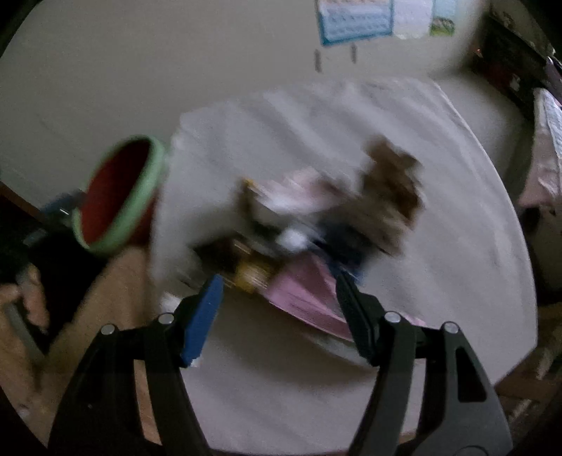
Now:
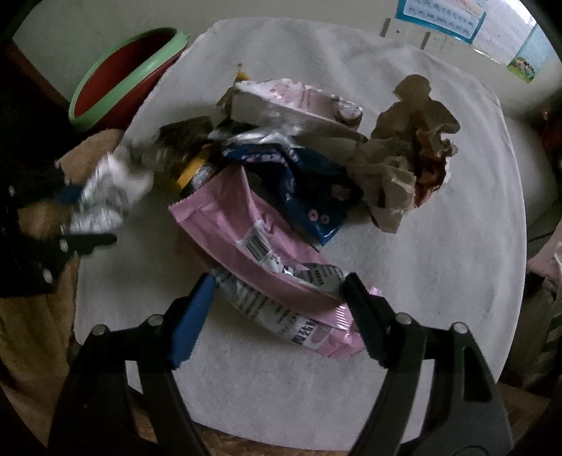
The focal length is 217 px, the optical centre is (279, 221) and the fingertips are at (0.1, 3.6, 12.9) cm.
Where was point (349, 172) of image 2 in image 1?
[355, 229]
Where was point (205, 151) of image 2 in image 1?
[247, 255]
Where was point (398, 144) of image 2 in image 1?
[381, 192]
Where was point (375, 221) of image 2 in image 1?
[387, 254]
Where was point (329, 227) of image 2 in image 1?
[357, 272]
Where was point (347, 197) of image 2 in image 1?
[360, 244]
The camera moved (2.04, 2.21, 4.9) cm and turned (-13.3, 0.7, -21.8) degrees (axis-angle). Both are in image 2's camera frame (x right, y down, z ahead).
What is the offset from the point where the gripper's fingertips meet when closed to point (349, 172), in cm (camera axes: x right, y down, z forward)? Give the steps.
Same point in image 1: (355, 229)
Lens distortion: too large to triangulate
Depth ≈ 13.9 cm
Right of the camera ≈ 4.7 cm
Down from the camera ≈ -3.3 cm
Offset = (right, down, depth) - fingertips = (4.7, -3.3, 13.9) - (0.1, 3.6, 12.9) = (4.6, -6.9, 1.0) cm
If I closed now, would that point be between the fingertips? no
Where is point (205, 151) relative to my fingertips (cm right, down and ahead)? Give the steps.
Same point in image 1: (247, 255)
Lens distortion: too large to triangulate
Depth ≈ 13.1 cm
Right of the camera ≈ -4.9 cm
Down from the camera ≈ -4.6 cm
Offset = (right, down, depth) - fingertips = (-4.9, -4.6, 13.1) - (0.1, 3.6, 12.9) = (-5.0, -8.2, 0.2) cm
If I closed now, would that point be between the fingertips? no
